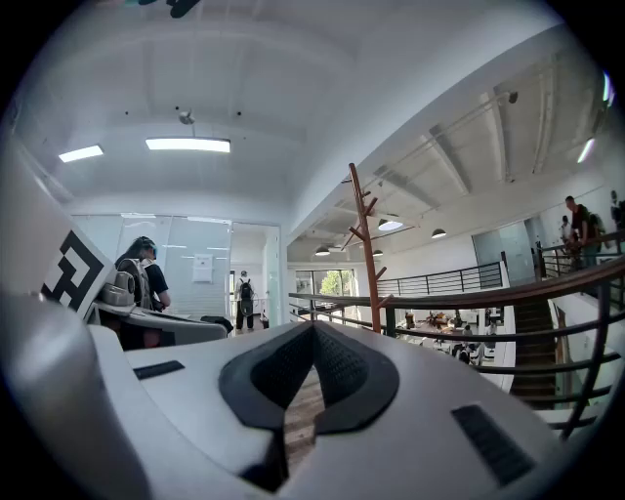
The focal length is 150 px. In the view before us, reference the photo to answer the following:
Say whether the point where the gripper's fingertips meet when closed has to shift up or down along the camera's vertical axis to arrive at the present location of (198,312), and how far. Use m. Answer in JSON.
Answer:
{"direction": "down", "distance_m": 1.000}

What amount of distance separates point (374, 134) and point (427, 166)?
3072 mm

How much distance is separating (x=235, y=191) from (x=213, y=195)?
44.1 cm

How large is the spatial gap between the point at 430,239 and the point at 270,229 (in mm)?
5480

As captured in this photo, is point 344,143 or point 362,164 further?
point 344,143

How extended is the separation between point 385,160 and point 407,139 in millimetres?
282

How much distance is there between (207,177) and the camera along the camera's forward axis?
238.6 centimetres

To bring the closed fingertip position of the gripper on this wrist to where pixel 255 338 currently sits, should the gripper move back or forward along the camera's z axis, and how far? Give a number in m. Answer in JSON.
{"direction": "back", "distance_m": 0.028}

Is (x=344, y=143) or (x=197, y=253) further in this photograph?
(x=197, y=253)

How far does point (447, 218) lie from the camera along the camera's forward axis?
4.114 metres

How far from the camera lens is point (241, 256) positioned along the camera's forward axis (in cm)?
425.9

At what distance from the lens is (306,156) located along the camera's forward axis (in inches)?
92.46

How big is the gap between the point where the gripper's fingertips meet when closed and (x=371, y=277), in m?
0.532

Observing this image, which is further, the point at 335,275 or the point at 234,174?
the point at 335,275

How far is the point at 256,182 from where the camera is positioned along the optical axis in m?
2.822

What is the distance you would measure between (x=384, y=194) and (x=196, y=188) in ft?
15.131

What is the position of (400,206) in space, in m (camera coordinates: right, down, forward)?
(2.931, -1.423, 4.481)

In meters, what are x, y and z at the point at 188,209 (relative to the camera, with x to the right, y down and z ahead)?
(-2.281, -0.712, 2.166)

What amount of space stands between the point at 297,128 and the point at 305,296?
283.1 centimetres

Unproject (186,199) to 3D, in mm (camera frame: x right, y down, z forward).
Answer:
(-2386, -910, 2161)

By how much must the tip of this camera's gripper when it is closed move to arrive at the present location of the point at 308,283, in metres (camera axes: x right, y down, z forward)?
(-0.262, 1.491, 6.241)

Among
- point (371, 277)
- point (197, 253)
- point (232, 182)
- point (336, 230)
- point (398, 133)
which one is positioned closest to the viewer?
point (371, 277)

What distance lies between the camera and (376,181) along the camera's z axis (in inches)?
122.69

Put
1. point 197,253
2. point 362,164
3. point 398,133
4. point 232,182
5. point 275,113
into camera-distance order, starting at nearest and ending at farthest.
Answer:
point 398,133
point 362,164
point 275,113
point 197,253
point 232,182

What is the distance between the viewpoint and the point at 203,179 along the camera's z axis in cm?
234.6

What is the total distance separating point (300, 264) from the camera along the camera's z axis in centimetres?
592.9

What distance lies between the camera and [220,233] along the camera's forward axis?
7.863 ft
